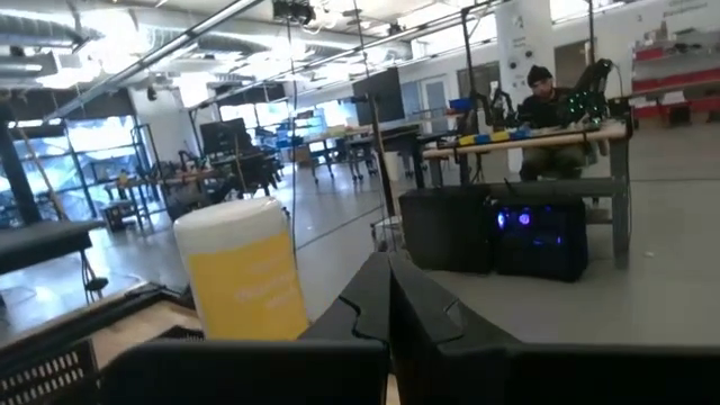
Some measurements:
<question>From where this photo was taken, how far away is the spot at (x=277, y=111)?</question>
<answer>512.9 cm</answer>
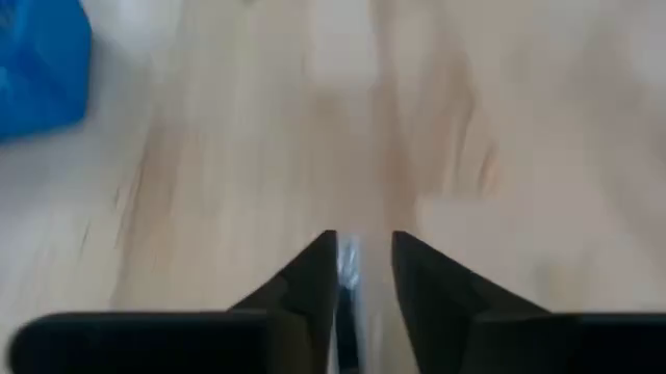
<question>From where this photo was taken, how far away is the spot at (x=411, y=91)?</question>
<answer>20.2 cm</answer>
